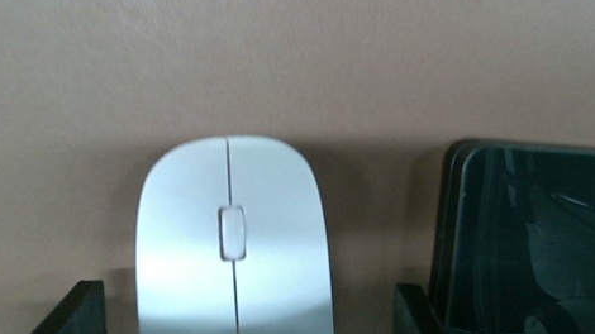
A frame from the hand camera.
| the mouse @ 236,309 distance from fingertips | 0.8 inches |
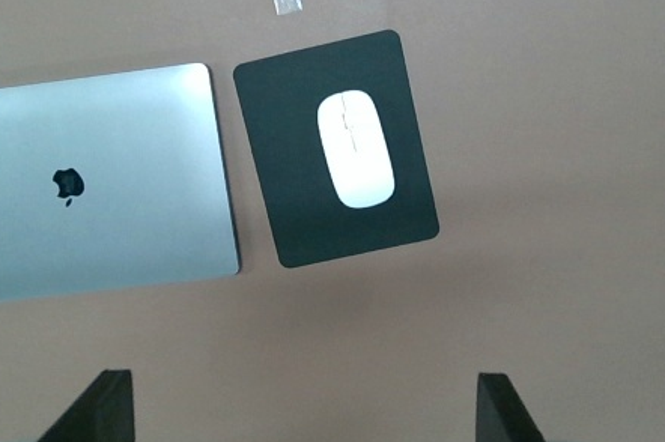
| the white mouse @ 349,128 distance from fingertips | 16.2 inches |
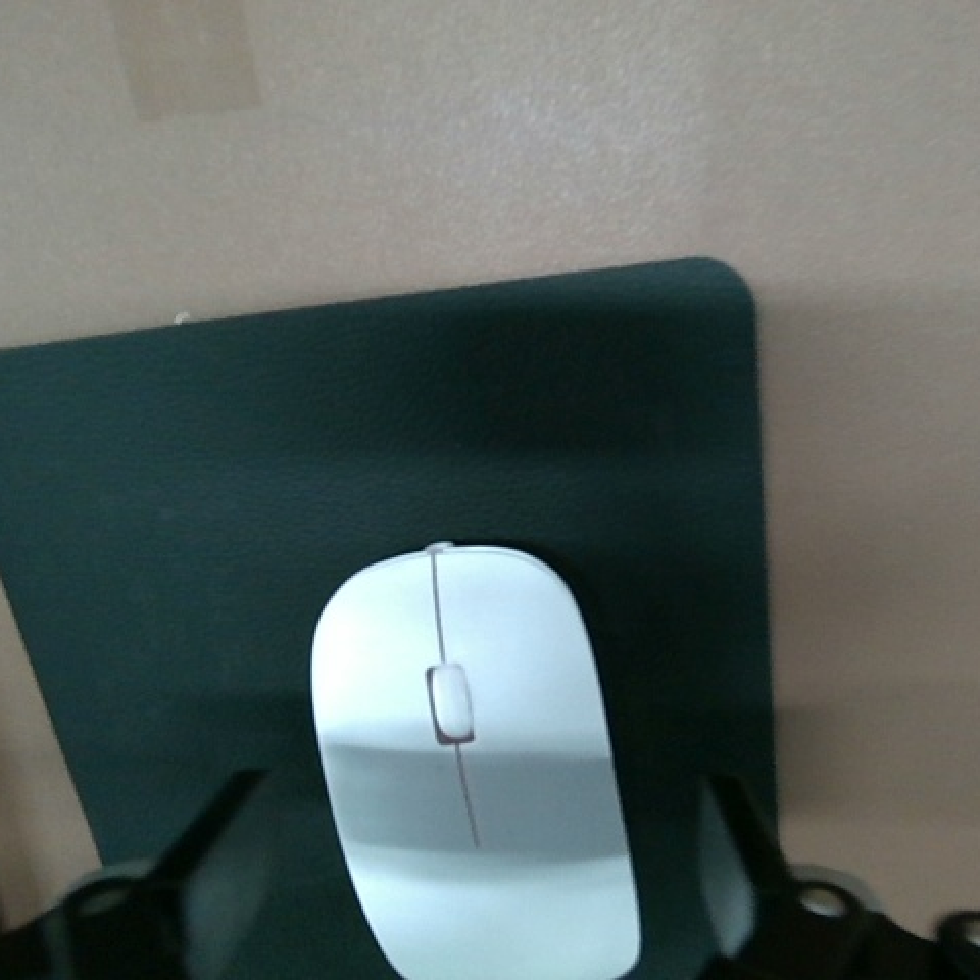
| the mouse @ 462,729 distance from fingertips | 0.7 inches |
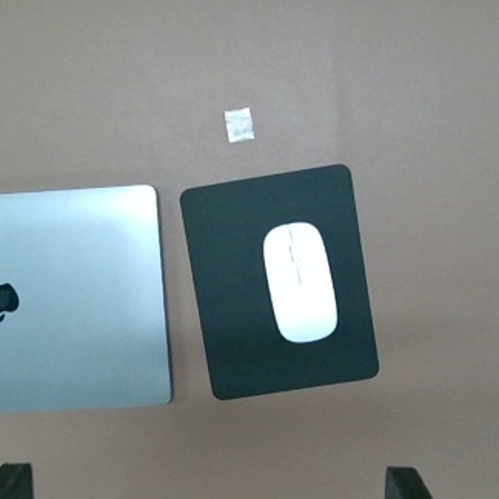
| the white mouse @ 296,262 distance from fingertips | 16.2 inches |
